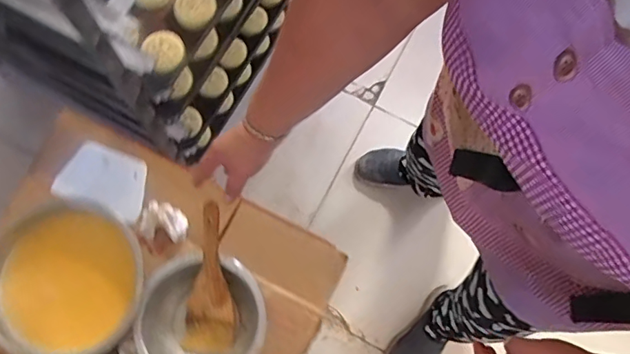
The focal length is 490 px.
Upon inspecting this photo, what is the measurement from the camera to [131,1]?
677mm

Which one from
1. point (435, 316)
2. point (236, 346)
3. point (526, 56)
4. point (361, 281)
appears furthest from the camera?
point (361, 281)

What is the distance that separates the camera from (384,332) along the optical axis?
1254 millimetres

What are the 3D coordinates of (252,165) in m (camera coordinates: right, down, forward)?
(-0.078, -0.014, 0.609)

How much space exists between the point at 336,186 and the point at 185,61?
65.3 centimetres

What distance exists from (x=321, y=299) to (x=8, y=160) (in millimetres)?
1518

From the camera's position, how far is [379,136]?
1371 mm

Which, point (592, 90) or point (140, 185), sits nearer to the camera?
point (592, 90)

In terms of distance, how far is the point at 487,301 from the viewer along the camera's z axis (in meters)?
0.801

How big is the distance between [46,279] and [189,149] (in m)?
0.447

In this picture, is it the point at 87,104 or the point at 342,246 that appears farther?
the point at 342,246

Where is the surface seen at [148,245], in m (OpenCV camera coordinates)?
(-0.262, 0.107, 0.756)

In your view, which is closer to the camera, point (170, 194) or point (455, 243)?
point (170, 194)

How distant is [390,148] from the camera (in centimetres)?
135.8

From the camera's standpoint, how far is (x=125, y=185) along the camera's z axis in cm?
78.6

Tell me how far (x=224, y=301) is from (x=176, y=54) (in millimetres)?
416

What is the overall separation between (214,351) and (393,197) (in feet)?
2.606

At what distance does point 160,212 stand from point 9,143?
129.1cm

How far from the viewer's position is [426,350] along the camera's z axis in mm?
1187

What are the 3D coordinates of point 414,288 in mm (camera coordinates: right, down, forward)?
(263, 295, 1303)

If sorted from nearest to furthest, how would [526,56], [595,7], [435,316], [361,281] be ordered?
[595,7], [526,56], [435,316], [361,281]

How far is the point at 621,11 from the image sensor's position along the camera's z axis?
0.236 m

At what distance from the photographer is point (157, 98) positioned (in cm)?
82.3
